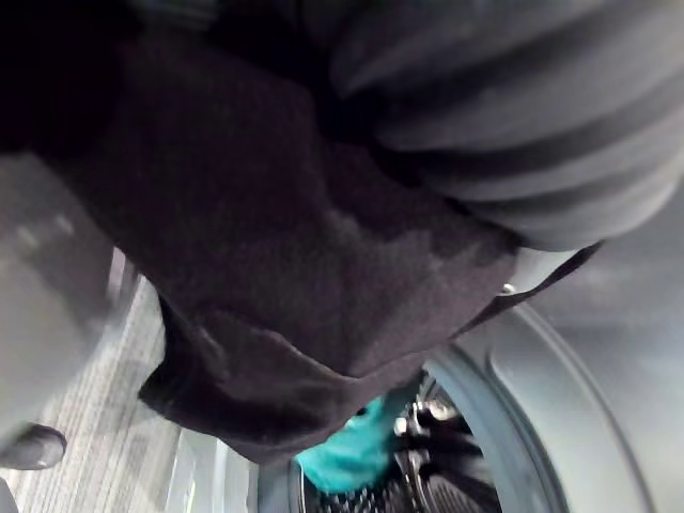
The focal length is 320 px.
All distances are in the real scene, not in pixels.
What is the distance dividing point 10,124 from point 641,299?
0.22m

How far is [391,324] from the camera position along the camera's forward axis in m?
0.07

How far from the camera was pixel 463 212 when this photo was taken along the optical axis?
0.07 m

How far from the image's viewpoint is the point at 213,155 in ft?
0.20

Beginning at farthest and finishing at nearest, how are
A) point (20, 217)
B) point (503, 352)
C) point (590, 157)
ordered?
point (503, 352), point (20, 217), point (590, 157)

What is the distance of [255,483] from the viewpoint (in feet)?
1.24

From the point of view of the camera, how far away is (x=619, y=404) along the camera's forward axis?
5.65 inches

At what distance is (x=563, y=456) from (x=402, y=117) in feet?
0.59

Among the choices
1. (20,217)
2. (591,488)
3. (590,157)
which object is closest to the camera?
(590,157)

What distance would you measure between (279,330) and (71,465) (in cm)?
74.6

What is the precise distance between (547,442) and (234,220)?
18.6 centimetres

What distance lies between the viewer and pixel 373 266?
2.69 inches

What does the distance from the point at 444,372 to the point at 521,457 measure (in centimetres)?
6.8

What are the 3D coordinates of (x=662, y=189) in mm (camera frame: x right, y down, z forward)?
(64, -16, 67)

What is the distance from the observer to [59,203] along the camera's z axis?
11.2cm

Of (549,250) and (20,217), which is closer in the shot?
(549,250)

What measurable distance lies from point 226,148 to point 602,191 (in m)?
0.07

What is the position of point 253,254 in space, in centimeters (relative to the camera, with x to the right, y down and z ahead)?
(-2.0, -0.2, 6.6)

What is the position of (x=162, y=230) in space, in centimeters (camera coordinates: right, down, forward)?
(-3.8, -0.7, 6.5)

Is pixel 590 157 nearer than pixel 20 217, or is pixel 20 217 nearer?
pixel 590 157

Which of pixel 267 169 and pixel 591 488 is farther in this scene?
pixel 591 488

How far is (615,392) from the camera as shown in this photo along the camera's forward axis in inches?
5.76

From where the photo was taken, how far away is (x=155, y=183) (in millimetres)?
62
